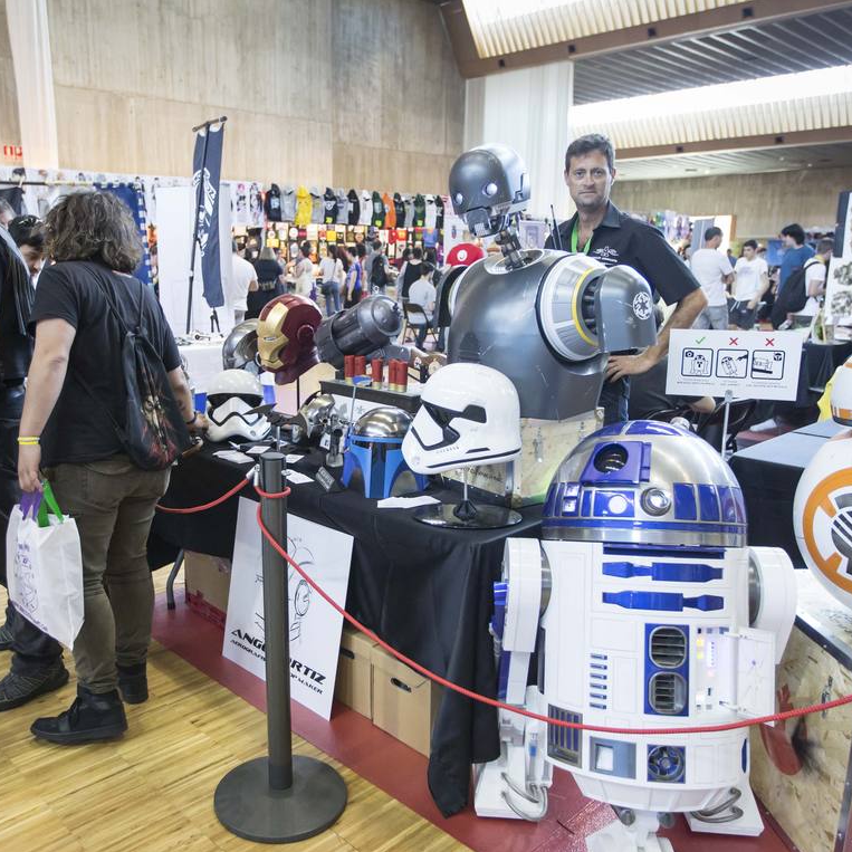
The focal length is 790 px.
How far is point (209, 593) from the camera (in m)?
3.445
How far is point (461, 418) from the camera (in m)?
1.979
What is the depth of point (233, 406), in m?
3.129
